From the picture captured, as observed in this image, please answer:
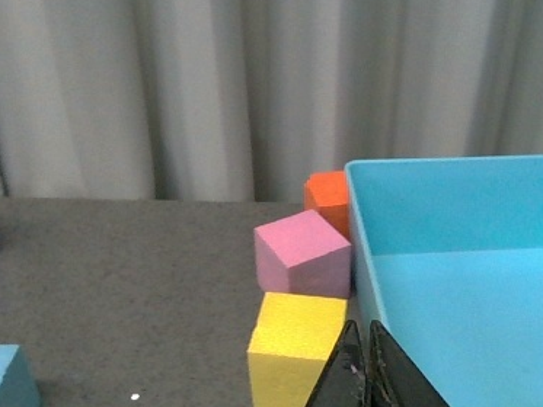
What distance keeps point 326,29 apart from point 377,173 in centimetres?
15.2

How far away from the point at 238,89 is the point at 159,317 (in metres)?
0.23

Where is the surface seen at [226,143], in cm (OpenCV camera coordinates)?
(-4.6, -6.2, 60.5)

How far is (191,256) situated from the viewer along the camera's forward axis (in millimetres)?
568

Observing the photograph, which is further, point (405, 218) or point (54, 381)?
point (405, 218)

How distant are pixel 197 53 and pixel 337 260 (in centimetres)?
24.1

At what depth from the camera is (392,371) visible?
83 mm

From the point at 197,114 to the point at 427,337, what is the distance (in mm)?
312

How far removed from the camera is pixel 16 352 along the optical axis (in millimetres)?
385

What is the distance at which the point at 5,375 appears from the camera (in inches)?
14.54

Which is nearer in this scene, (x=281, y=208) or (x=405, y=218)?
(x=405, y=218)

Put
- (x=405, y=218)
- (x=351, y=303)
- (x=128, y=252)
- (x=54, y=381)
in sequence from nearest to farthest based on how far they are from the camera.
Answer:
(x=54, y=381), (x=351, y=303), (x=405, y=218), (x=128, y=252)

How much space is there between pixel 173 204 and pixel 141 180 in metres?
0.04

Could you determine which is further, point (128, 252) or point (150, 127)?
point (150, 127)

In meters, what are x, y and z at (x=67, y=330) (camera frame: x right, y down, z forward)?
(-0.168, 0.106, 0.488)

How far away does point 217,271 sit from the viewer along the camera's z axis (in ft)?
1.79

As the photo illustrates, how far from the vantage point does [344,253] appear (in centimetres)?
47.2

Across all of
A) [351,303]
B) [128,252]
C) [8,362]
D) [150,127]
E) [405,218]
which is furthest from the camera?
[150,127]

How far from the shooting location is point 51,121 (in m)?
0.62

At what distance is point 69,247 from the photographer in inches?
23.12

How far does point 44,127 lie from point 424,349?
0.45 meters

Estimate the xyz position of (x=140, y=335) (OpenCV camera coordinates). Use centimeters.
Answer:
(-10.7, 10.8, 48.0)

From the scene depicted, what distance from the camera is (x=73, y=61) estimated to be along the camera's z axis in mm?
564
